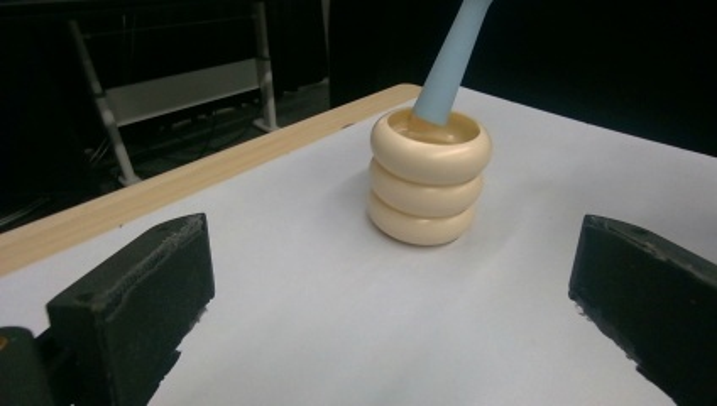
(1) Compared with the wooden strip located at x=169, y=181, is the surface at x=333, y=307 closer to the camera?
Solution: yes
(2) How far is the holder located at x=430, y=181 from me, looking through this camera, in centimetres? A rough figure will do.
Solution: 29cm, roughly.
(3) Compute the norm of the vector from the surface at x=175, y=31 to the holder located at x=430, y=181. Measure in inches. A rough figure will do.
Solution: It comes to 68in.
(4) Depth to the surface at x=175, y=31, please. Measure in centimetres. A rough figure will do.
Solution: Close to 159cm.
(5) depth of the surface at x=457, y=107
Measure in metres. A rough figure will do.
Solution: 0.61m from the camera.
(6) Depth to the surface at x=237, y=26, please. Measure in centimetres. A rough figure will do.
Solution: Its depth is about 177cm.
